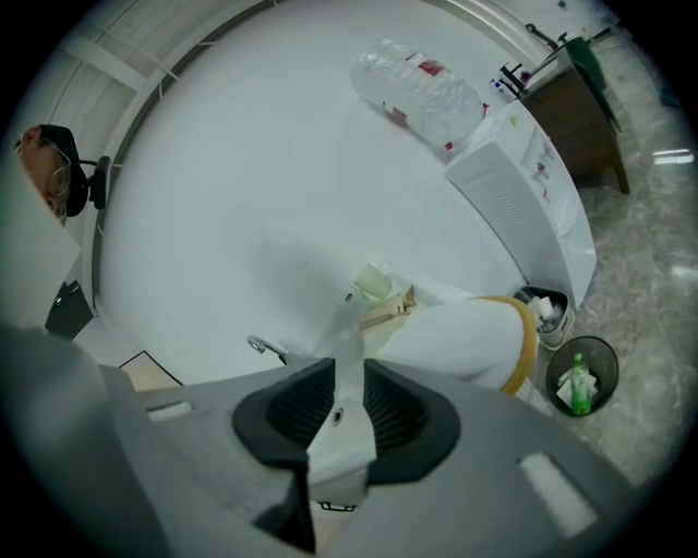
distance camera to the spot at pixel (490, 234): 0.548 m
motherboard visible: no
